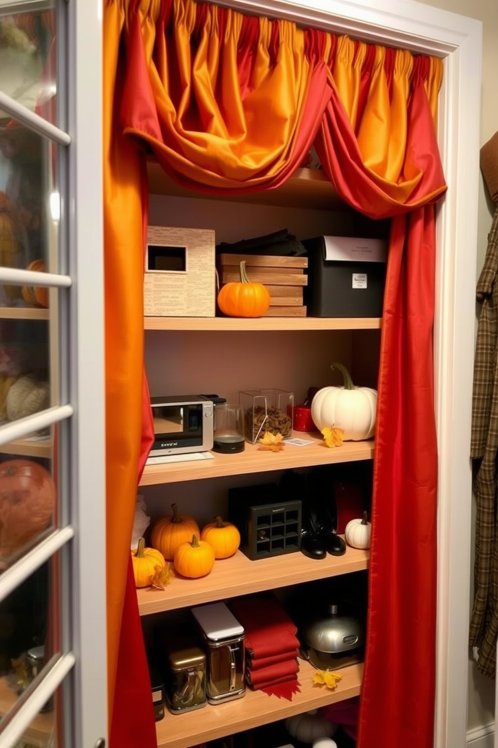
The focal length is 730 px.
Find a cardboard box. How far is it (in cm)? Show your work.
Position in the image: (179, 272)
Endpoints: (179, 228), (180, 316)
Apparent size = sqrt((180 - 179)^2 + (316 - 228)^2) = 88 px
Real size ≈ 23.8 cm
Distance = focal length * real size / apparent size = 730 * 23.8 / 88 = 197.4 cm
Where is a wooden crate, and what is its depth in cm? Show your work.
Position in the image: (272, 277)
Endpoints: (219, 254), (302, 295)
Apparent size = sqrt((302 - 219)^2 + (295 - 254)^2) = 93 px
Real size ≈ 26.9 cm
Distance = focal length * real size / apparent size = 730 * 26.9 / 93 = 211.2 cm
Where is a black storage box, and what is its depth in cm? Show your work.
Position in the image: (346, 276)
Endpoints: (329, 316), (361, 239)
Apparent size = sqrt((361 - 329)^2 + (316 - 239)^2) = 83 px
Real size ≈ 25.1 cm
Distance = focal length * real size / apparent size = 730 * 25.1 / 83 = 220.8 cm
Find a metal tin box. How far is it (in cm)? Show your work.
Position in the image: (222, 651)
Endpoints: (214, 603), (230, 700)
Apparent size = sqrt((230 - 214)^2 + (700 - 603)^2) = 98 px
Real size ≈ 28.3 cm
Distance = focal length * real size / apparent size = 730 * 28.3 / 98 = 210.8 cm
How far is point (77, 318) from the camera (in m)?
1.459
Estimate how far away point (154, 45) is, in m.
1.788
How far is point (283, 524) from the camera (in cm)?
217.7
